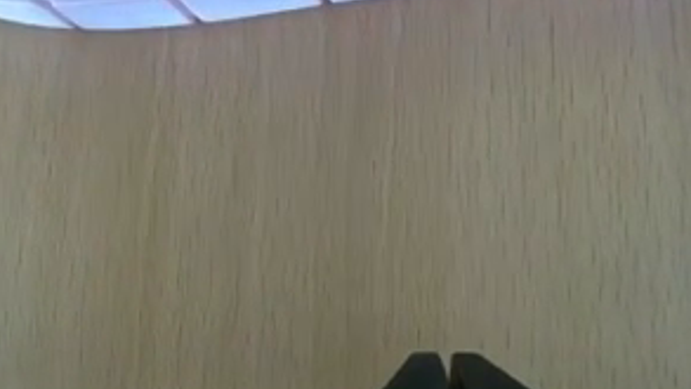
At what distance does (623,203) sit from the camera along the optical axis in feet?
0.469

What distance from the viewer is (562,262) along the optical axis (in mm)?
143

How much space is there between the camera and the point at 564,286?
0.465 ft

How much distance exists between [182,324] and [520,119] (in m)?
0.079

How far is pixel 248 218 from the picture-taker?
158mm

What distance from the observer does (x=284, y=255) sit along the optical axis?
0.508 feet

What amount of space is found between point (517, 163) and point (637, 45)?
0.107ft

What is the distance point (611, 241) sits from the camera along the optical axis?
0.465 ft

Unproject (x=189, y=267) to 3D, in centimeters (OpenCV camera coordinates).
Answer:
(-3.2, 1.5, 15.8)

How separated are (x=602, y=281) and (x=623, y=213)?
0.045ft

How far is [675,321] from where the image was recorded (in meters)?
0.136

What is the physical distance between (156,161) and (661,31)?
10.5cm

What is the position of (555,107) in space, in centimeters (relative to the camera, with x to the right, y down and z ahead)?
(4.1, -1.7, 15.0)

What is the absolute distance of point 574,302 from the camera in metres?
0.141

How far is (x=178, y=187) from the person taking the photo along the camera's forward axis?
0.162 metres

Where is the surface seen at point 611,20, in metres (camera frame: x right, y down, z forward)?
(0.053, -0.034, 0.151)
